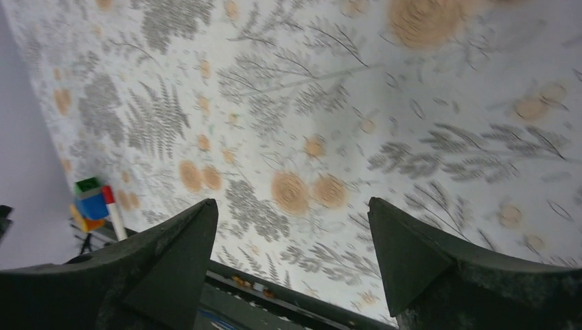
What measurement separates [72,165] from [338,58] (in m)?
0.617

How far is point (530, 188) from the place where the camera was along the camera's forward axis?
161mm

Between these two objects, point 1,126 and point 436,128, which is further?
point 1,126

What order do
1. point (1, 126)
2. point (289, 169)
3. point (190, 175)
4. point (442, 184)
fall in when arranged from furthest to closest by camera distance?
point (1, 126)
point (190, 175)
point (289, 169)
point (442, 184)

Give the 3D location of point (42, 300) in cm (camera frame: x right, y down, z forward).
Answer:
(-4.2, 2.2, 4.9)

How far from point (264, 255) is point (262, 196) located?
0.229ft

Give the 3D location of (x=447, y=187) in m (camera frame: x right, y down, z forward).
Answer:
(0.097, 0.012, 0.187)

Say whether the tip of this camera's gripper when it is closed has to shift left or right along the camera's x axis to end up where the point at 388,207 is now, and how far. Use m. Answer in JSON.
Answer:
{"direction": "right", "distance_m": 0.041}

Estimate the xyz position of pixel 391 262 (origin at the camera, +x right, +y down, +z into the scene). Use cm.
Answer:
(3.8, 3.7, 11.5)

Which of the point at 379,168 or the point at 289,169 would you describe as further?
the point at 289,169

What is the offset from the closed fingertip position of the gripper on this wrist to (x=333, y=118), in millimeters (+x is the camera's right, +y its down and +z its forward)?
(30, -55, 69)

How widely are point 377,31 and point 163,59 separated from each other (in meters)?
0.235

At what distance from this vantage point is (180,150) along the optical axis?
348 millimetres

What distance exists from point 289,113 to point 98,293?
0.196 metres

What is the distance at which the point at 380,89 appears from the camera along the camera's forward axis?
19.2 centimetres

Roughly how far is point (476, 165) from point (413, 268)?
0.111m

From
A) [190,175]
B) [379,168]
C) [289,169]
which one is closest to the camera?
[379,168]

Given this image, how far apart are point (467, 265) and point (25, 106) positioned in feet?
2.817

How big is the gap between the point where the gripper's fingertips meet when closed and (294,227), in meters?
0.132

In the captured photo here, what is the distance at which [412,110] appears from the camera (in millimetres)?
185

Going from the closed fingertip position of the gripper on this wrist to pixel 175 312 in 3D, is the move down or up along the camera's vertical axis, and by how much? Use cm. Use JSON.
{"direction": "down", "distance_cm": 3.0}

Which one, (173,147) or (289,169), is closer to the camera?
(289,169)

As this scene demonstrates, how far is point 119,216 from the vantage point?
51.6 centimetres

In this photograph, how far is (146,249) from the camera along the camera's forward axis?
0.275ft

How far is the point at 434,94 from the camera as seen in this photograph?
0.175 meters

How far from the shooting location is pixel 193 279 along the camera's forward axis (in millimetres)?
114

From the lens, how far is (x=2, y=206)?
37.3 cm
